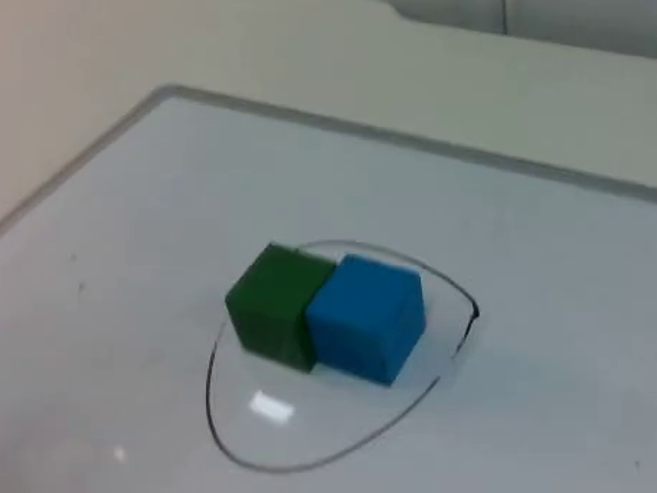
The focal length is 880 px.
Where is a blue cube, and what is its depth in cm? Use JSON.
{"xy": [366, 316], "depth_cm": 48.7}
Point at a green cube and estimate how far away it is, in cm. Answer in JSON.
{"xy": [271, 294], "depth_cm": 50.6}
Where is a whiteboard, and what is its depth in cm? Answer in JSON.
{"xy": [88, 312], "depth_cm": 58.3}
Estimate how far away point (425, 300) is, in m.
0.562
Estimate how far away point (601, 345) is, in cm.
52.1
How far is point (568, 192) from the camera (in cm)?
63.4
